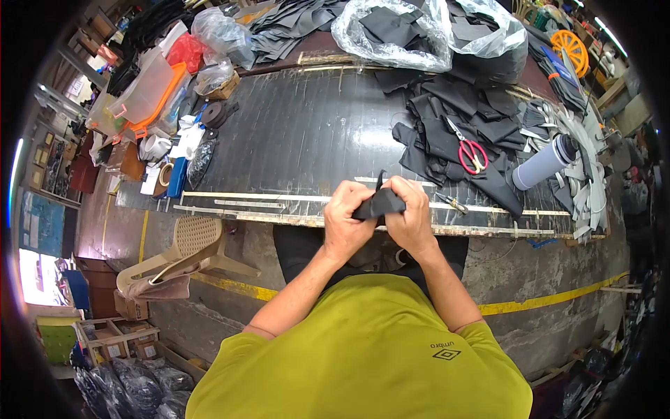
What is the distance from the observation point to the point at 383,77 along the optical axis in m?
0.627

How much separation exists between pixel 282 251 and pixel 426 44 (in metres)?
0.894

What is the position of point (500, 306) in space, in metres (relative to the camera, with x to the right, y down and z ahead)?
(1.103, 0.630, 1.062)

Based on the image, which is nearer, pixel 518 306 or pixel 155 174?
pixel 155 174

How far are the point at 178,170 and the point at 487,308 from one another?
1805mm

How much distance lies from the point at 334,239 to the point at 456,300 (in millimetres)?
257

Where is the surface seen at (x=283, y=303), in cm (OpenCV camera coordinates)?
(-10.6, 16.6, 37.1)

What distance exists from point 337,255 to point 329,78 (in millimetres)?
632

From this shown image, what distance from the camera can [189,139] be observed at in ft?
2.165

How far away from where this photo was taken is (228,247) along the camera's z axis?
4.596ft

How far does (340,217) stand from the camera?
33.7 cm

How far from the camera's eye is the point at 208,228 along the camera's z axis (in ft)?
3.122

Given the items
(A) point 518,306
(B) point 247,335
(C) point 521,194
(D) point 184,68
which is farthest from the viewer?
(A) point 518,306

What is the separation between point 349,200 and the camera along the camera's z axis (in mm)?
336

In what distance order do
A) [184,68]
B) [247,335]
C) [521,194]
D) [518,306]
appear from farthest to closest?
[518,306], [184,68], [521,194], [247,335]

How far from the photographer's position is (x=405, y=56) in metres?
0.469

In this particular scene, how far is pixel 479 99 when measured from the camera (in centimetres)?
53.8

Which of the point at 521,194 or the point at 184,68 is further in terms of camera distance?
the point at 184,68

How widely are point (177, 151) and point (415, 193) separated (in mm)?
864

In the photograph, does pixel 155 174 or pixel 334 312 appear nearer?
pixel 334 312

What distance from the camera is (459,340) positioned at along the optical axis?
0.230m

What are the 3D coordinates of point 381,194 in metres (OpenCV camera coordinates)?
(0.063, -0.030, 0.320)

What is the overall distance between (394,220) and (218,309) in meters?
1.586
